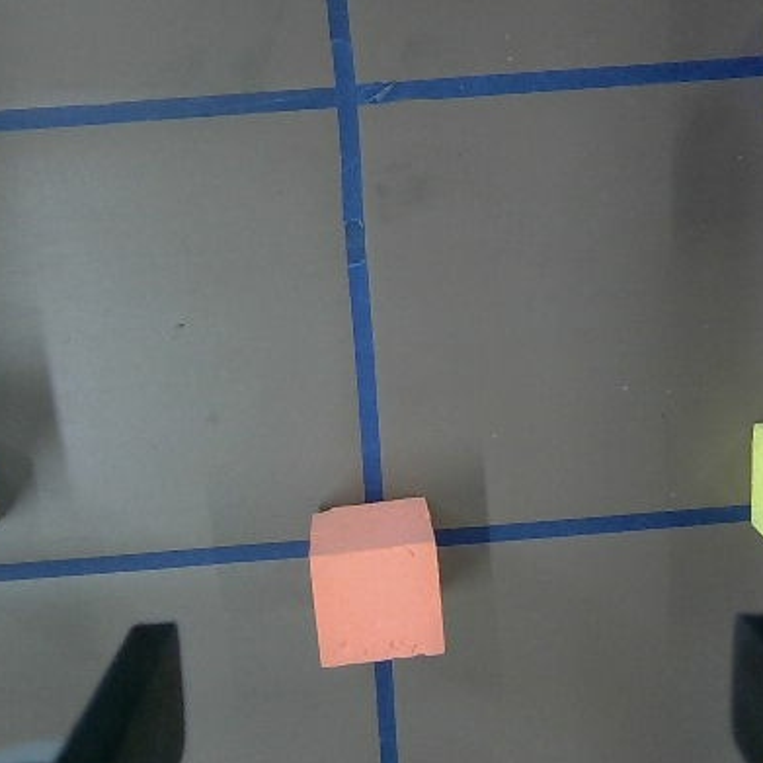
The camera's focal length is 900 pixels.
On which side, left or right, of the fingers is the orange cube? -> left
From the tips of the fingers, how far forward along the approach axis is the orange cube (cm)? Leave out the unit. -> 26.7
